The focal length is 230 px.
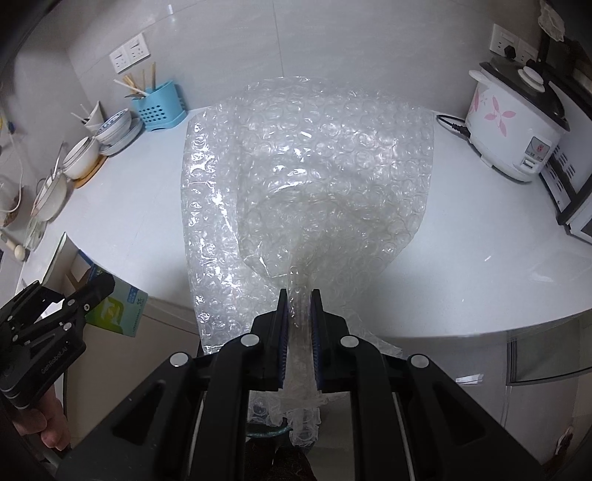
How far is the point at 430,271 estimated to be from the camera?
0.265 m

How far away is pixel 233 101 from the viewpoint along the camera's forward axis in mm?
160

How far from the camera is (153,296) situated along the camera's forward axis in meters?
0.278

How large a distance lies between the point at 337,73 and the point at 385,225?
0.507 m

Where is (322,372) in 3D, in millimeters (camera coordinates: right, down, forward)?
(7, 43, 65)

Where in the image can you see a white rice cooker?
(513, 121)

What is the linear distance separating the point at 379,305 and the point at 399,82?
52.6 cm

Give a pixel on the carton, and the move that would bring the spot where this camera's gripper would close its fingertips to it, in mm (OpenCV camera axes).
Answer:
(121, 306), offset (-149, 17, 9)

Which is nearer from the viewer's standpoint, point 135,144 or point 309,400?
point 309,400

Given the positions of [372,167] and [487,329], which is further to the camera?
[487,329]

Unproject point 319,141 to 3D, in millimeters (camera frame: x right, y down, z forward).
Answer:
(12, -67, 144)

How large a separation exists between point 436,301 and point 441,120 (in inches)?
17.18

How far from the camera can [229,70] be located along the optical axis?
17.81 inches

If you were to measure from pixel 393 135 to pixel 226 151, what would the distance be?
0.122m

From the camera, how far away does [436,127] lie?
0.429m

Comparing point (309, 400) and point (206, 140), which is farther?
point (206, 140)

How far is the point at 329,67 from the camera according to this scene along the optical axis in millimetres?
433

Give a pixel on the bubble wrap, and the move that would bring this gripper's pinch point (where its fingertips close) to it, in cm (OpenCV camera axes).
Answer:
[306, 177], offset (0.2, -7.8, 1.5)

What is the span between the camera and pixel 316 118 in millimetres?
146

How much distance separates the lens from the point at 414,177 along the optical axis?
14.1 cm

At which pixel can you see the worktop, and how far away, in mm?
(481,259), 263 mm
